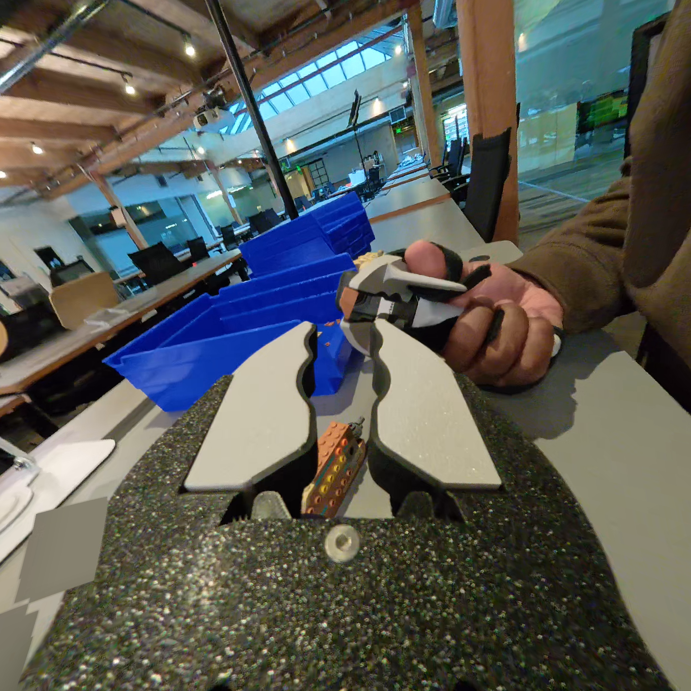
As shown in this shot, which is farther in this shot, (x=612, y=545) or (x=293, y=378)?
(x=612, y=545)

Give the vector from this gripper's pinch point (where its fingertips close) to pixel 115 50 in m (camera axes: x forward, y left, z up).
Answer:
(3.356, 2.778, 3.552)

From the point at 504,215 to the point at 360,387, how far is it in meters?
1.538

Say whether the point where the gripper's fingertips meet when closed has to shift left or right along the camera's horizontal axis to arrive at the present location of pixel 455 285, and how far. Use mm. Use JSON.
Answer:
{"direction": "right", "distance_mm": 67}

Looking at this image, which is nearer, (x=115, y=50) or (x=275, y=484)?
(x=275, y=484)

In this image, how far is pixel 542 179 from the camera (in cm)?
440.1

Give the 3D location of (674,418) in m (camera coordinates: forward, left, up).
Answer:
(0.187, -0.212, -0.047)

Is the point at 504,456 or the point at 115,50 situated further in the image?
the point at 115,50

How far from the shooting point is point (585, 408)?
0.213 m

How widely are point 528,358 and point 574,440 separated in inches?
2.56

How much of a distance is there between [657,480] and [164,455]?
0.792 feet

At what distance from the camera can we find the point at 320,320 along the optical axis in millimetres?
491

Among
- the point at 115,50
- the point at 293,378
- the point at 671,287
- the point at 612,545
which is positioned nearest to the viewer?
the point at 293,378

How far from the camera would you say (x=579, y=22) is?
3.517 m

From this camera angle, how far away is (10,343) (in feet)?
5.774

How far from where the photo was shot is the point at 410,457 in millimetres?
68

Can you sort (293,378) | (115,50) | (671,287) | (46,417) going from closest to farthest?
(293,378), (671,287), (46,417), (115,50)

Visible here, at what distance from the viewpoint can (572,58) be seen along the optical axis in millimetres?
3726

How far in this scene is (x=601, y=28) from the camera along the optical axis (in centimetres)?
344.8

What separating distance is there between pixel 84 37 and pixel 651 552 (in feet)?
18.311

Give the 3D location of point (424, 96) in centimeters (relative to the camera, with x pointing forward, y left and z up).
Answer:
(458.4, -124.3, 393.0)

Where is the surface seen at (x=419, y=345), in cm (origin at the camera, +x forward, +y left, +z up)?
(10.8, -2.7, 0.0)

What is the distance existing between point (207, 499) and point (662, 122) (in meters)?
0.304

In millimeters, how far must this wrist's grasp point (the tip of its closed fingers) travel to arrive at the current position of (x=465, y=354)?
100

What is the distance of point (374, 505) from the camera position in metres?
0.202

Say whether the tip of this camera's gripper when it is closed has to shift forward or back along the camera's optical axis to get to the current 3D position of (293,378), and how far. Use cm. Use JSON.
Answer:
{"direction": "back", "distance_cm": 5.2}

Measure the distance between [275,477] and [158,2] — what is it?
515.5 cm
